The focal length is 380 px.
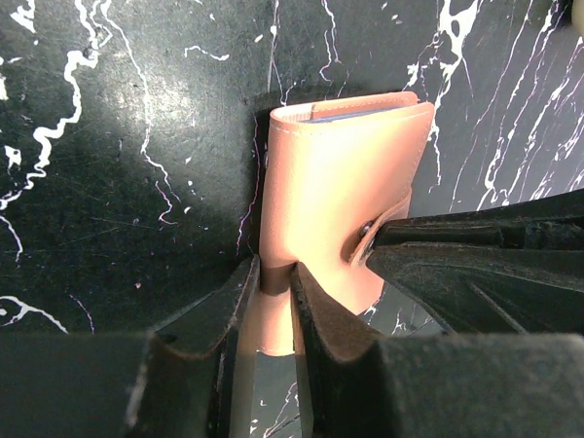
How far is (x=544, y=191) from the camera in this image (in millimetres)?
390

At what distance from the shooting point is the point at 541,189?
14.94 inches

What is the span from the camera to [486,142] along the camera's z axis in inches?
9.48

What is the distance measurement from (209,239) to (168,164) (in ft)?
0.110

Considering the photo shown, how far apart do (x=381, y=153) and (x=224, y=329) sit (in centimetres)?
8.7

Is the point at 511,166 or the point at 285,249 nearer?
the point at 285,249

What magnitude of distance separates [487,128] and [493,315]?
13.8 cm

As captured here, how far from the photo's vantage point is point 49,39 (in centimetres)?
7.6

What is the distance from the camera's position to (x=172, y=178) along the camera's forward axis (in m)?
0.110

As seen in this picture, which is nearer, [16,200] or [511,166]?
[16,200]

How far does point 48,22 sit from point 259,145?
6.5 centimetres

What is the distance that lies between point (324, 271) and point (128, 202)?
0.082 meters

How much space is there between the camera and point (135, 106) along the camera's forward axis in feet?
0.308

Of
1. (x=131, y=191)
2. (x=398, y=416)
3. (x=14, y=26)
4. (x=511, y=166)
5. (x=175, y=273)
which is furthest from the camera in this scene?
(x=511, y=166)

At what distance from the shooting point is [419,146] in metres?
0.153

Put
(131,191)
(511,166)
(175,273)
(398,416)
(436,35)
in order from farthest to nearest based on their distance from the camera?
(511,166)
(436,35)
(175,273)
(131,191)
(398,416)

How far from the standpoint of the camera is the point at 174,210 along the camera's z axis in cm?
11.6

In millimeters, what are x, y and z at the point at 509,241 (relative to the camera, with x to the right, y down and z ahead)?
(81, 9, 144)

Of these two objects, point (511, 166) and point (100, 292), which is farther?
point (511, 166)

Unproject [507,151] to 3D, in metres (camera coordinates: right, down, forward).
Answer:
(0.152, -0.048, 0.272)

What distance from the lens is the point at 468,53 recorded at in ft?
0.588

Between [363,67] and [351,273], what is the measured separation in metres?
0.086

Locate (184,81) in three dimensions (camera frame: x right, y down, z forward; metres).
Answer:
(-0.028, -0.036, 0.099)
